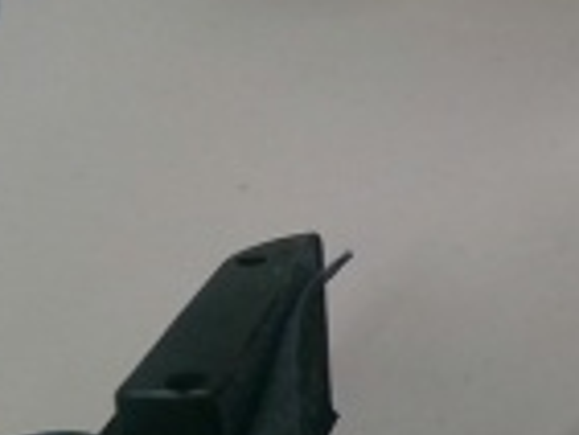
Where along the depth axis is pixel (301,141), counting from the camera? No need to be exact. 18 centimeters
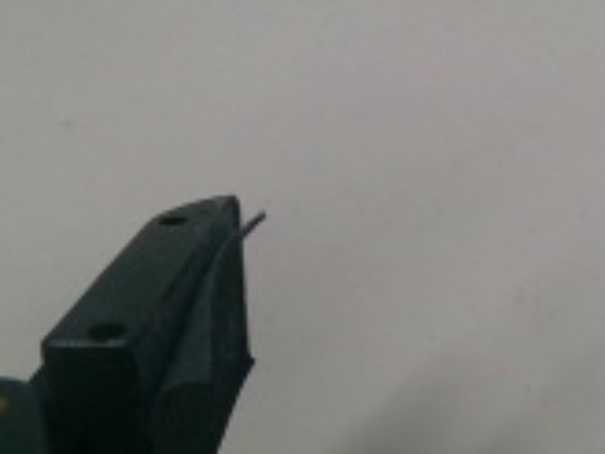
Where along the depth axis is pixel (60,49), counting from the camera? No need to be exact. 17 centimeters
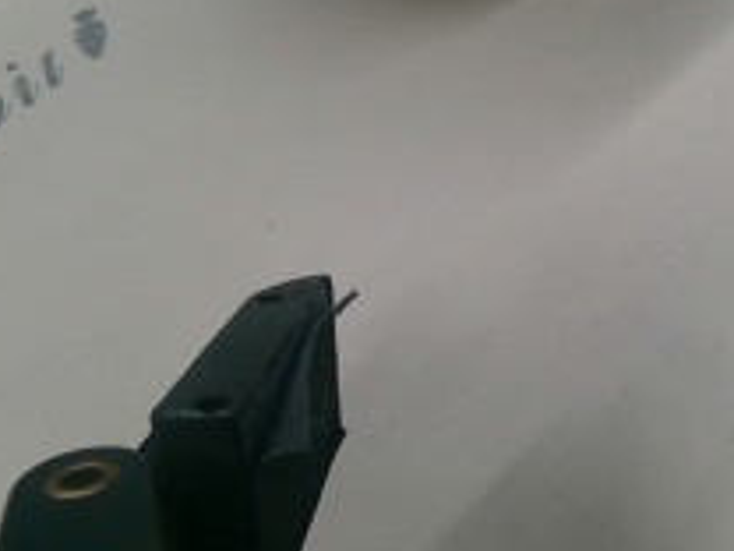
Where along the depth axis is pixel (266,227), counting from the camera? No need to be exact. 17 centimeters
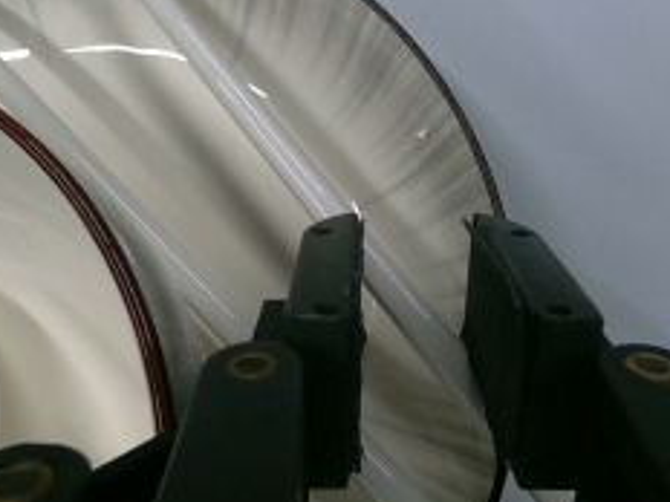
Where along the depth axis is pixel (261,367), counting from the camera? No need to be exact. 7 centimeters
